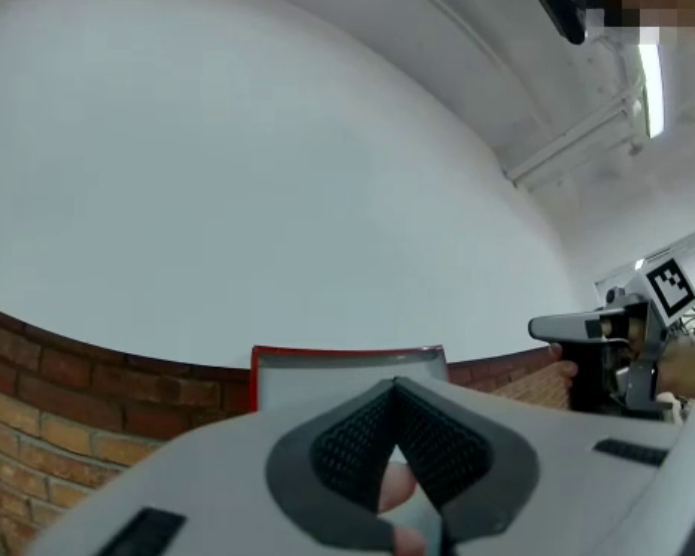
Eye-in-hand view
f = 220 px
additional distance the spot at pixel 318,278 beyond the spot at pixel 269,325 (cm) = 6
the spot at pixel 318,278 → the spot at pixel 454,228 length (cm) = 52
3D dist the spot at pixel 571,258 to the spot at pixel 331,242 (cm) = 357
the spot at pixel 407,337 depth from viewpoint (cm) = 43
